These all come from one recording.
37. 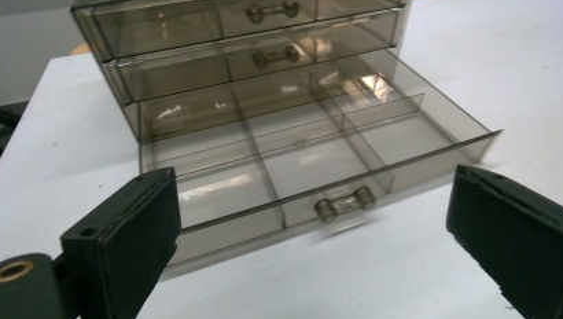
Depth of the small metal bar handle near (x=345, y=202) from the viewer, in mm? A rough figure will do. 172 mm
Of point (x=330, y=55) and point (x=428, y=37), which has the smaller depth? point (x=330, y=55)
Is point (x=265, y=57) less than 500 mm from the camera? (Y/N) Y
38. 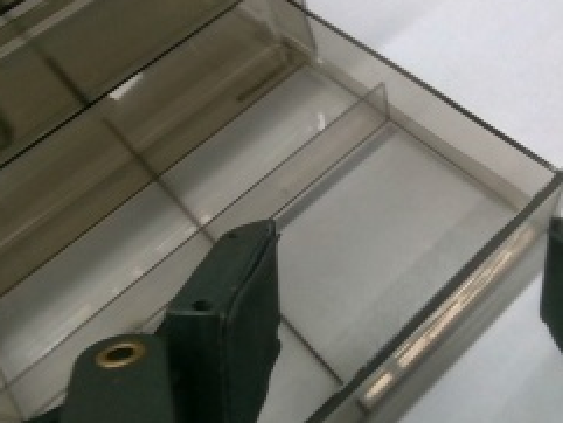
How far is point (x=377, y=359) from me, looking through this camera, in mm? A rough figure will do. 105 mm
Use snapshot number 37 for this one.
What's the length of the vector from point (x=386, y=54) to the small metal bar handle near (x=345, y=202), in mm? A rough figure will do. 158 mm
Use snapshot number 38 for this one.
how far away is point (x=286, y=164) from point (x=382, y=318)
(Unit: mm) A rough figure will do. 59 mm
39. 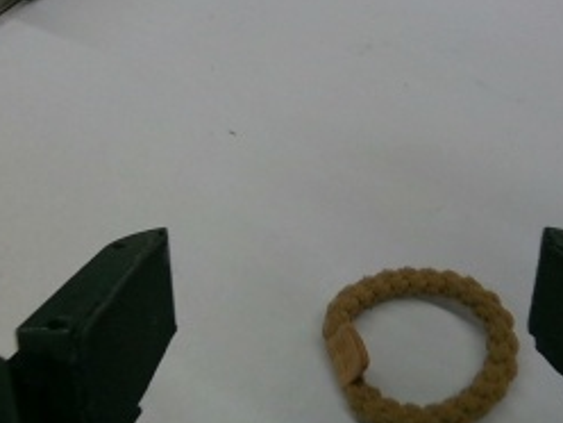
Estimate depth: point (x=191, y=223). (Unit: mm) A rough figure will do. 184 mm
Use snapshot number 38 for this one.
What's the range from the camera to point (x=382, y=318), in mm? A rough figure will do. 140 mm
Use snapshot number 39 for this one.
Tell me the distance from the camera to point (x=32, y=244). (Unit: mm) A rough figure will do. 185 mm
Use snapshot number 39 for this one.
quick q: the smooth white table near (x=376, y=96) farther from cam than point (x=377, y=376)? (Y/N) Y
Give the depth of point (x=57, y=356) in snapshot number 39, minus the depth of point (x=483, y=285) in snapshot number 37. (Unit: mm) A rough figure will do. -89 mm
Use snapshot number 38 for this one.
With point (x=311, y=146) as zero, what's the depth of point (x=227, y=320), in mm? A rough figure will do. -94 mm
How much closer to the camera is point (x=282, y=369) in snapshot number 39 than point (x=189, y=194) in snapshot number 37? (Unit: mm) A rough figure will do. 53 mm
